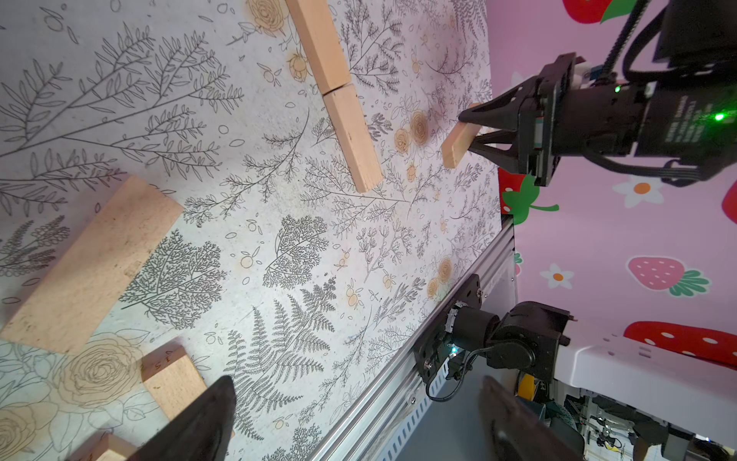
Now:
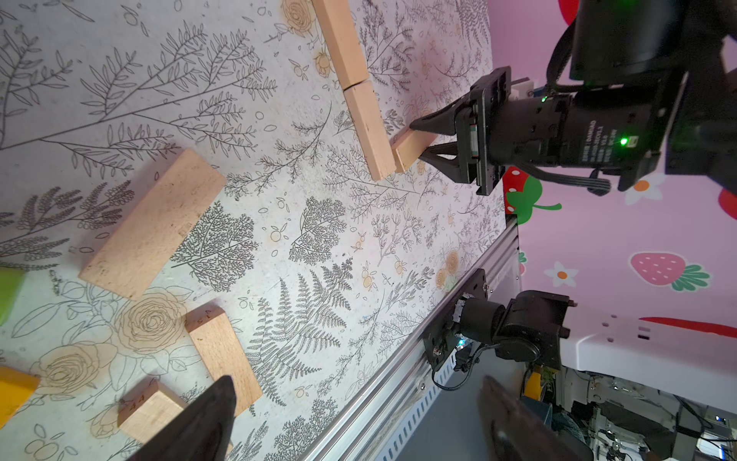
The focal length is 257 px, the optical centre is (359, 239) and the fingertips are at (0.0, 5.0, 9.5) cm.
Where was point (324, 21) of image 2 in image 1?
[299, 19]
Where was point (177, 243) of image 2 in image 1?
[124, 284]
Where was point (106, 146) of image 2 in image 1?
[29, 177]
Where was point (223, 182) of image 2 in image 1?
[179, 210]
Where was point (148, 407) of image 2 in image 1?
out of view
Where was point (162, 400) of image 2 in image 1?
[113, 458]
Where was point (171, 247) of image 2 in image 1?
[117, 291]
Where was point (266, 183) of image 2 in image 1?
[234, 204]
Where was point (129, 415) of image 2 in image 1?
out of view
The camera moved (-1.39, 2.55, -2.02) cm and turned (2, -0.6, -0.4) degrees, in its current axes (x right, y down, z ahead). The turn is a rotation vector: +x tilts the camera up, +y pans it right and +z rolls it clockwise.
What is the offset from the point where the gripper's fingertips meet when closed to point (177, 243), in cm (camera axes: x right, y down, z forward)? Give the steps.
Same point in image 1: (124, 284)
Lens distortion: small
Without the rotation = (124, 284) rotated by (-2, 0.6, 0.4) degrees = (127, 291)
Disparity in x = 127 − 177 = -50 px
Pixels from centre = 127 − 359 = -232 px
Depth = (focal length × move right − pixels from centre × move ahead) / disparity = (257 × (-1.39) − (-232) × (-2.02)) / (-50) = (-357.23 − 468.64) / (-50) = -825.87 / (-50) = 16.5 cm
Right of the camera = (x − centre x) × depth / focal length = (177 − 359) × 16.5 / 257 = -11.7 cm
Down from the camera = (y − centre y) × depth / focal length = (243 − 239) × 16.5 / 257 = 0.3 cm
Offset = (right, down, depth) − fingertips = (-11.7, 0.3, 16.5) − (0.0, 5.0, 9.5) = (-11.7, -4.7, 7.0) cm
Between the fingers? no
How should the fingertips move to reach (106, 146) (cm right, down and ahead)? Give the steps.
Same point in image 1: (29, 177)
Lens distortion: small
Without the rotation = (29, 177) rotated by (-2, 0.6, 0.4) degrees = (39, 185)
Disparity in x = 39 − 106 = -67 px
Pixels from centre = 39 − 359 = -320 px
Depth = (focal length × move right − pixels from centre × move ahead) / disparity = (257 × (-1.39) − (-320) × (-2.02)) / (-67) = (-357.23 − 646.4) / (-67) = -1003.63 / (-67) = 15.0 cm
Right of the camera ≈ -14.7 cm
Down from the camera ≈ -5.1 cm
Offset = (right, down, depth) − fingertips = (-14.7, -5.1, 15.0) − (0.0, 5.0, 9.5) = (-14.7, -10.1, 5.5) cm
Between the fingers? no
